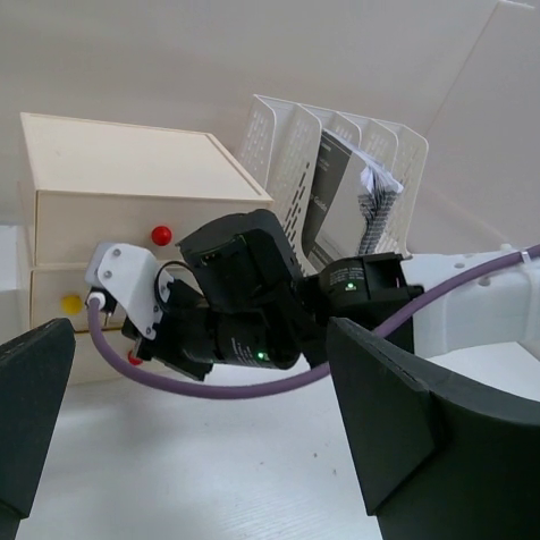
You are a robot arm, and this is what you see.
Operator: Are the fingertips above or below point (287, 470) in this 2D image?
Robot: In the 2D image, the fingertips are above point (287, 470).
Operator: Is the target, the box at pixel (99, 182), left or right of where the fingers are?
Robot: Easy: left.
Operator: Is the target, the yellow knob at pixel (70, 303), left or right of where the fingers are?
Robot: Easy: left.
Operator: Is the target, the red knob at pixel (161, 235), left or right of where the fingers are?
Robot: Easy: left.
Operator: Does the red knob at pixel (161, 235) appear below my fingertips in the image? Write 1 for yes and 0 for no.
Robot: 0.
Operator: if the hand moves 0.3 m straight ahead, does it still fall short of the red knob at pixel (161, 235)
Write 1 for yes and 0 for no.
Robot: 0
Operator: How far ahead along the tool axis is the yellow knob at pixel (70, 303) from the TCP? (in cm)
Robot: The yellow knob at pixel (70, 303) is 16.9 cm ahead.
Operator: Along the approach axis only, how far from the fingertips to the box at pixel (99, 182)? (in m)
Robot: Around 0.226 m to go.
